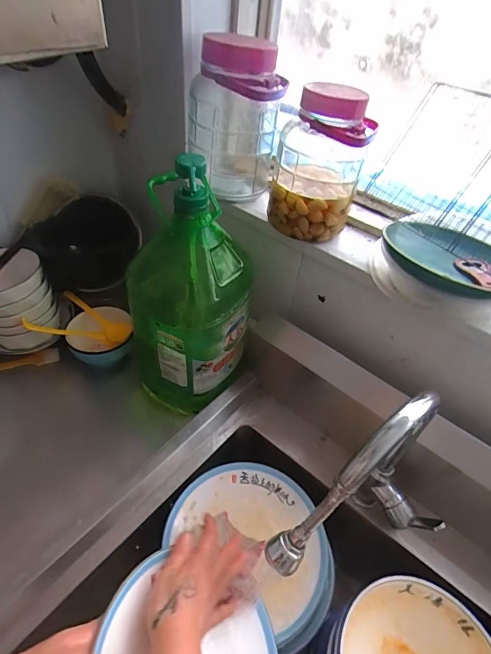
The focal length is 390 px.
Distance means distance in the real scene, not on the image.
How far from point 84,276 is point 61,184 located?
208 millimetres

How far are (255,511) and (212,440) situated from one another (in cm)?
13.8

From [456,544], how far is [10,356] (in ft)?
2.94

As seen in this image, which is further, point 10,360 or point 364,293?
point 10,360

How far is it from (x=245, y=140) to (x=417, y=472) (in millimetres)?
637

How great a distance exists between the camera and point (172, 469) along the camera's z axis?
64.3 centimetres

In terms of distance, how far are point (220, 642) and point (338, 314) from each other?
0.50 m

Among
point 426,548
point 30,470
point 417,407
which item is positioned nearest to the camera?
point 417,407

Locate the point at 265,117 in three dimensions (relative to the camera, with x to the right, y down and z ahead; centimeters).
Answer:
(3.4, -35.3, 64.9)

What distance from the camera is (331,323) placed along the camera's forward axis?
70.8 centimetres

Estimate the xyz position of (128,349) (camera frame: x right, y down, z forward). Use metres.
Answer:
(-0.238, 0.046, 0.791)

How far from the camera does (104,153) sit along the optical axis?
2.977 feet

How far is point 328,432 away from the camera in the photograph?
2.342ft

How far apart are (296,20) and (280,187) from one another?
230.9cm

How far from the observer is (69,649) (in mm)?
344

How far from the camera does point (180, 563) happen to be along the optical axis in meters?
0.43

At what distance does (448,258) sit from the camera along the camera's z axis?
57.2cm

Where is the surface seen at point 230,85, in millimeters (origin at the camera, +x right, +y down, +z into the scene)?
(-24, -379, 608)

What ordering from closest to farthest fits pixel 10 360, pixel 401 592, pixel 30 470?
pixel 401 592
pixel 30 470
pixel 10 360

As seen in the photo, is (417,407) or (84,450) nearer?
(417,407)

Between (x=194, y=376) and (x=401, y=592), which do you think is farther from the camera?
(x=194, y=376)

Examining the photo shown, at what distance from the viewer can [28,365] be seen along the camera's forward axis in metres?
0.81

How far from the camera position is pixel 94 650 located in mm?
356
